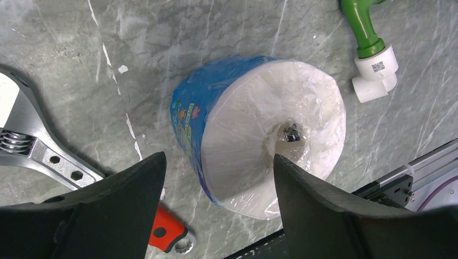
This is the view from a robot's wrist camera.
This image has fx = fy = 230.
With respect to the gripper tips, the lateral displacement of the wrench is 0.141 m to the left.
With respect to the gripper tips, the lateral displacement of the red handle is 0.055 m to the left.
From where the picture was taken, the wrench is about 0.173 m away.
